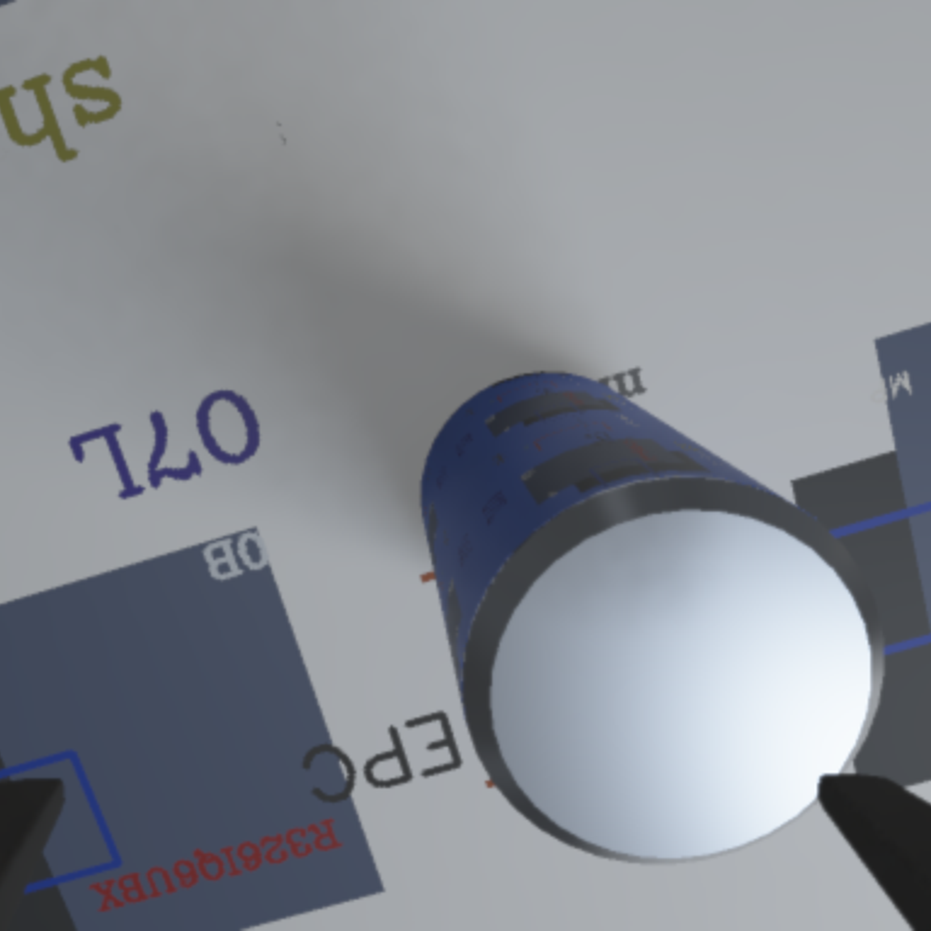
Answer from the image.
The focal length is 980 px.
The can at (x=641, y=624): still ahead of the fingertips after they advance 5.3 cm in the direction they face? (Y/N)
N.
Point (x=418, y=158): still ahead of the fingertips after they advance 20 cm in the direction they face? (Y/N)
N.
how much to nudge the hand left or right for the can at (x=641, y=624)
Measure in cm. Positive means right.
3.3
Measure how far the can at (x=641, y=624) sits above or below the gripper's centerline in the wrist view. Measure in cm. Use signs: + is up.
0.9
